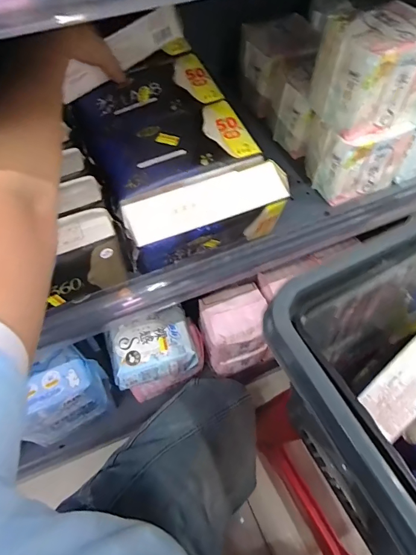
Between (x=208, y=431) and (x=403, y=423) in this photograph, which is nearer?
(x=403, y=423)

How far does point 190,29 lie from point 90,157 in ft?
0.933

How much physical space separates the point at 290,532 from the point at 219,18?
916 millimetres

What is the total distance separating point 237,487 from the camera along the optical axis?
60.2cm

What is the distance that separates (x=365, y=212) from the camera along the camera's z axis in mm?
499

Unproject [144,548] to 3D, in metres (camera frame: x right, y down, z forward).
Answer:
(-0.042, 0.181, 0.263)

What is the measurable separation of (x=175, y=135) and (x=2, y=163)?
0.206m

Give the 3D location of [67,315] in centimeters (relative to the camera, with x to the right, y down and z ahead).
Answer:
(-15.8, 4.2, 44.1)

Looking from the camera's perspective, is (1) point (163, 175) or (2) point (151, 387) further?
(2) point (151, 387)

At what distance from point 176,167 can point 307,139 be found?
0.221m

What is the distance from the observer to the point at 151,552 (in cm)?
26.5

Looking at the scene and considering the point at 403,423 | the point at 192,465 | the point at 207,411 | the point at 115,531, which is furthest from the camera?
the point at 207,411

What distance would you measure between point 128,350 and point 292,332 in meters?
0.401

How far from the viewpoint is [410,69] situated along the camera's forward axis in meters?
0.405

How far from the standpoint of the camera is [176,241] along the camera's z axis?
39.6 centimetres

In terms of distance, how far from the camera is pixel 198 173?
0.422m

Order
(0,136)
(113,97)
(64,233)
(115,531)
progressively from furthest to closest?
(113,97)
(64,233)
(0,136)
(115,531)

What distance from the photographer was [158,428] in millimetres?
600

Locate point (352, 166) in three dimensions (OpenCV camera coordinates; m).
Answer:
(0.176, -0.135, 0.477)

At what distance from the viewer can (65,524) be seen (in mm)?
224

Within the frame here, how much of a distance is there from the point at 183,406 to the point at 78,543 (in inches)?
16.74

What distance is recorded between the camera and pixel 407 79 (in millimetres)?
415

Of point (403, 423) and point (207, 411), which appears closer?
point (403, 423)
